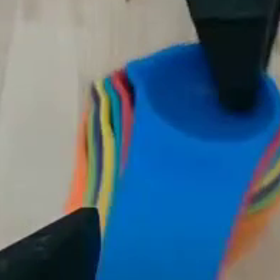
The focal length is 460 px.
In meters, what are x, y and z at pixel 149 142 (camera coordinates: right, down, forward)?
(0.003, 0.001, 0.134)

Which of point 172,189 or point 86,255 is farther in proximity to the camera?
point 172,189

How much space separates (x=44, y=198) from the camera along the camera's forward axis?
25.9cm

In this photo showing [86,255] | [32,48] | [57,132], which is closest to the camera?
[86,255]

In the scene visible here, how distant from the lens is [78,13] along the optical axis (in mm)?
359

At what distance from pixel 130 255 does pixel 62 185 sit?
0.510 ft

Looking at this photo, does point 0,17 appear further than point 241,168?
Yes

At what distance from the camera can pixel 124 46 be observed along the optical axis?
34.6cm

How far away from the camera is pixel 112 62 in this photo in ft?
1.097

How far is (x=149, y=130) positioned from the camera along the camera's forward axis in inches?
5.39

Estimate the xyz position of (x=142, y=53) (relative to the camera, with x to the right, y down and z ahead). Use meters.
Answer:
(0.003, -0.064, 0.346)

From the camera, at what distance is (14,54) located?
320 millimetres

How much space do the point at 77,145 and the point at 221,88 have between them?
5.41 inches

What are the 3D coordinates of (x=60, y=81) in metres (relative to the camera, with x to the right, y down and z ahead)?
(-0.051, -0.038, 0.314)

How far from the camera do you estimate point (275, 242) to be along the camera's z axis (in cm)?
26.5

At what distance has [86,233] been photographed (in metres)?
0.099

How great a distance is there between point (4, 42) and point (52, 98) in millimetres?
58

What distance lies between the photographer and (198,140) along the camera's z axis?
13.6 cm

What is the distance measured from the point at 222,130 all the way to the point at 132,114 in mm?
29

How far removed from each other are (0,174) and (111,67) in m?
0.112

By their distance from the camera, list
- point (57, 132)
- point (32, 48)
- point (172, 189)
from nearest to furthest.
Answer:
point (172, 189), point (57, 132), point (32, 48)
